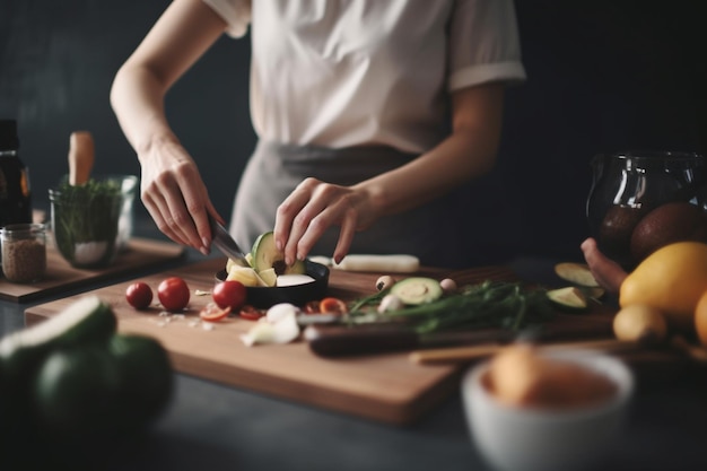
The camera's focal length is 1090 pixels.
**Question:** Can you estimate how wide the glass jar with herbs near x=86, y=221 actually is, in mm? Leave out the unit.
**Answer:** 96

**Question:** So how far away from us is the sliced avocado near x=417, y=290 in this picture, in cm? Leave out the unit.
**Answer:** 130.8

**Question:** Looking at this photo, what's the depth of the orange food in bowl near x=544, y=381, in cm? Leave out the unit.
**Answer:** 91.0

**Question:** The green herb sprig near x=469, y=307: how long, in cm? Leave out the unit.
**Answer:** 22.6

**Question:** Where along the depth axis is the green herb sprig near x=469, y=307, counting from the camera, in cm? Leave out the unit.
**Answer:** 121.2

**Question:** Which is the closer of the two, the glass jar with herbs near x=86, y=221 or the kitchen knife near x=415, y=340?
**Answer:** kitchen knife

